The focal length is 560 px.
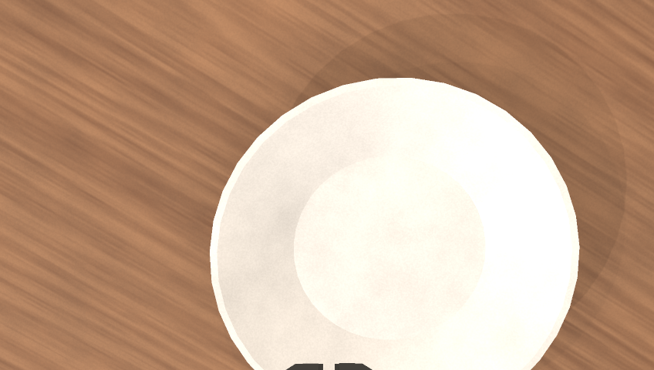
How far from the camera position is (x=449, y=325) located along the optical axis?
0.839 ft

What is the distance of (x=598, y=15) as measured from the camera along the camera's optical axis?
23.3 cm

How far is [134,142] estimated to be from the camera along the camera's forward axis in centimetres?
24.7

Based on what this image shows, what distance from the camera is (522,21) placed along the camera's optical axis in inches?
9.21

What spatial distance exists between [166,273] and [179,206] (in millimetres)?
33

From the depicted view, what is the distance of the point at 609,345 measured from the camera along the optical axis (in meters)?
0.262

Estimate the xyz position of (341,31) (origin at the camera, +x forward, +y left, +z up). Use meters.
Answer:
(0.236, -0.006, 0.064)

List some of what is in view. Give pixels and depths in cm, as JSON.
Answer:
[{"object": "plate", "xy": [395, 235], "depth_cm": 24.9}]

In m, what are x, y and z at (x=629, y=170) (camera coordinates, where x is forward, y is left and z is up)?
(0.245, -0.132, 0.006)

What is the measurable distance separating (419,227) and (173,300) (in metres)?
0.118

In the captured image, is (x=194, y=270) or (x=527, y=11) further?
(x=194, y=270)

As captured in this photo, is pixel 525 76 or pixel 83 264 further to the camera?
pixel 83 264

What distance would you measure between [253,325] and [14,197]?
4.83 inches

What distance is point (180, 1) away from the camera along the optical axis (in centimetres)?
23.5

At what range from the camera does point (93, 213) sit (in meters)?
0.254

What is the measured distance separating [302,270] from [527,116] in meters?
0.119

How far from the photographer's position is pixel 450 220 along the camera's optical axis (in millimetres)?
247
